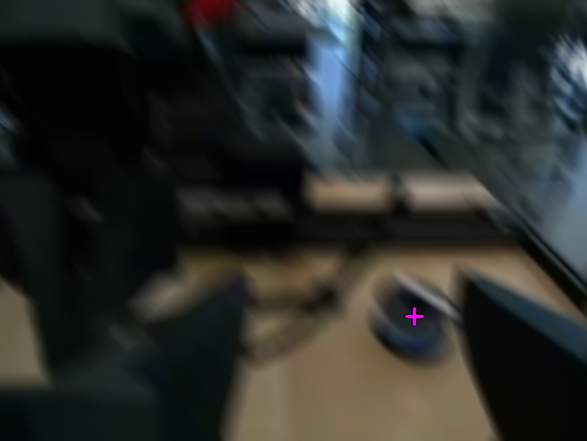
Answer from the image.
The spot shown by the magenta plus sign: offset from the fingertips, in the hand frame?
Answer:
The hand-frame displacement from the fingertips to the spot shown by the magenta plus sign is 7.5 cm to the right, 16.2 cm down and 23.6 cm forward.
